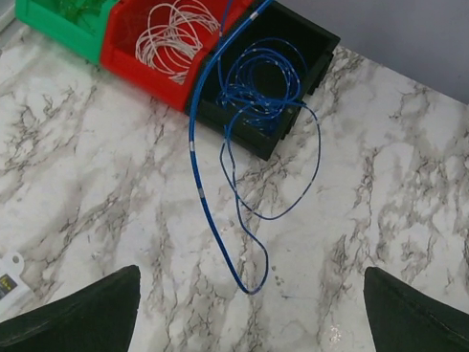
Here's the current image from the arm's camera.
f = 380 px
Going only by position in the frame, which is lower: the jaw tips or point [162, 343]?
point [162, 343]
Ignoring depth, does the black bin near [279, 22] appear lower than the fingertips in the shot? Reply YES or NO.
NO
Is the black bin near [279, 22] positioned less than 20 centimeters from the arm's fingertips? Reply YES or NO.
NO
